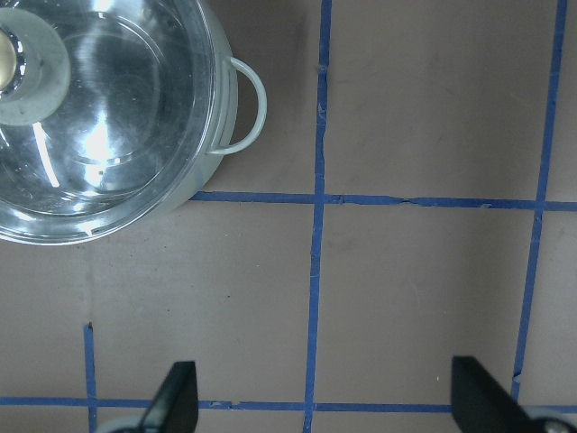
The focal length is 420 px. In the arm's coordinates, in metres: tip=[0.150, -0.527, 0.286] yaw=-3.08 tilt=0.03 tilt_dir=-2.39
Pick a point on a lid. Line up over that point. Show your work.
Lid: at (108, 117)
Spot straight below the gripper: (296, 246)
Offset right in the image: about -0.158 m
Offset up in the image: about 0.127 m
Image right, in the arm's axes = (cos(yaw), sin(yaw)) = (cos(-3.08), sin(-3.08)) = (-0.998, -0.062)
Image up, in the arm's axes = (-sin(yaw), cos(yaw)) = (0.062, -0.998)
Move = offset right * image right + offset up * image up = -0.158 * (-0.998, -0.062) + 0.127 * (0.062, -0.998) = (0.166, -0.117) m
Goal = tip + move = (0.150, -0.527) + (0.166, -0.117) = (0.316, -0.644) m
Distance to move = sqrt(0.166^2 + (-0.117)^2) = 0.203 m
Lined up to begin with (within 0.02 m)? 0.203 >= 0.02, so no
